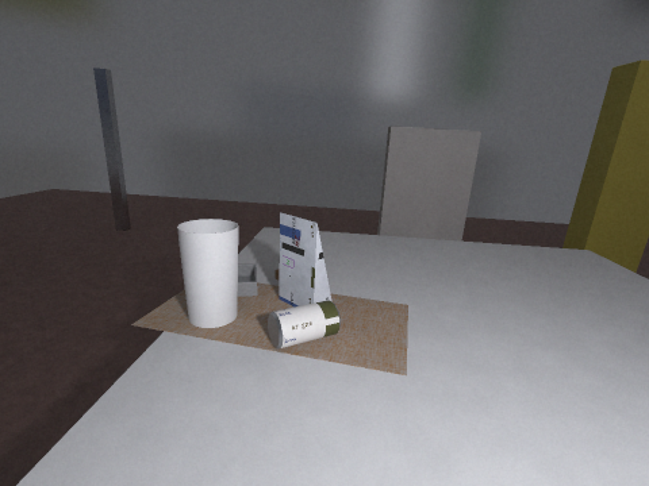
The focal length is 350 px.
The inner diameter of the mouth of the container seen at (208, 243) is 4 inches.
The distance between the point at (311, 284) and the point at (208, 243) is 9 inches.
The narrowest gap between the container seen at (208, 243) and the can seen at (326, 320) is 4 inches.
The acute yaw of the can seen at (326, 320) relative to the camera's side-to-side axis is 29°.
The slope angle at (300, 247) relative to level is 90°.
